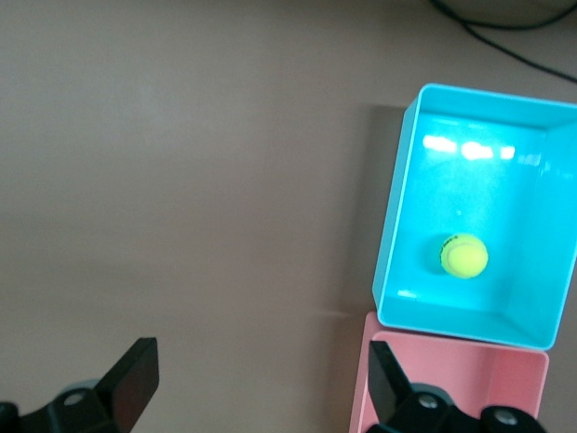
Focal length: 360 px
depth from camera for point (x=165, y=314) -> approx. 600 millimetres
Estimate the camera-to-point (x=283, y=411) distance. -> approx. 609 millimetres
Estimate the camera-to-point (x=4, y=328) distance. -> approx. 617 millimetres
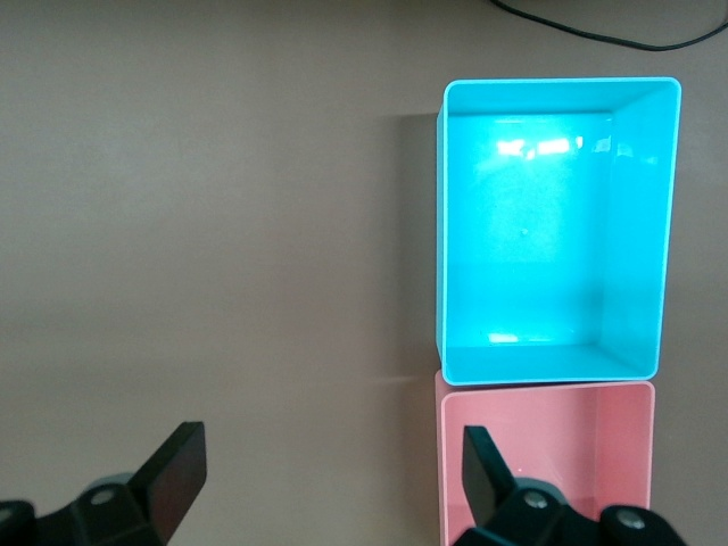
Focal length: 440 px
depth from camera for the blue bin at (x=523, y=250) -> approx. 560 millimetres
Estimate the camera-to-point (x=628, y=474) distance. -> approx. 536 millimetres
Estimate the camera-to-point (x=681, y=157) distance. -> approx. 542 millimetres
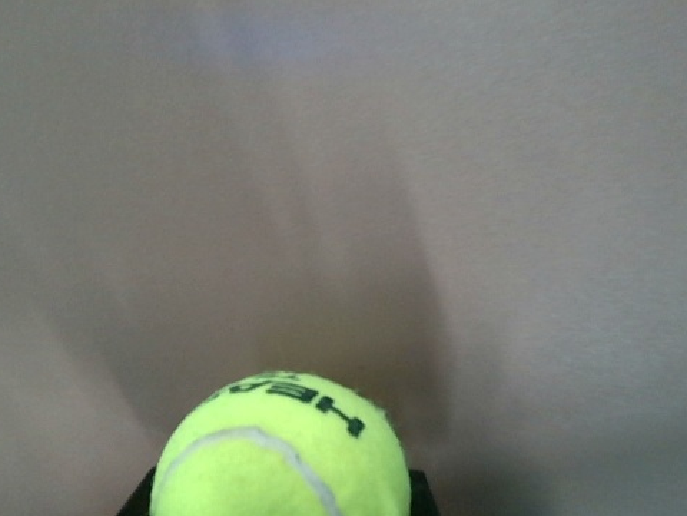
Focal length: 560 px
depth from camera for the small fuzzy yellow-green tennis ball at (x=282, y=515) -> approx. 112 millimetres
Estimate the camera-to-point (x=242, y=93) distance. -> approx. 143 millimetres
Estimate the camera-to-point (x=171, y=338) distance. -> approx. 158 millimetres
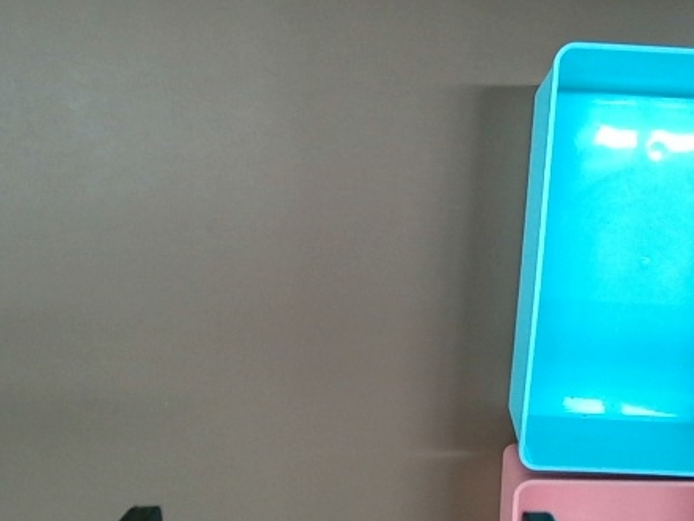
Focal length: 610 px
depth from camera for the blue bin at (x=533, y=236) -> approx. 468 millimetres
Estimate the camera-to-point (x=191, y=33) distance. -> approx. 548 millimetres
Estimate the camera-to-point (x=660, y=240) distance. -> approx. 530 millimetres
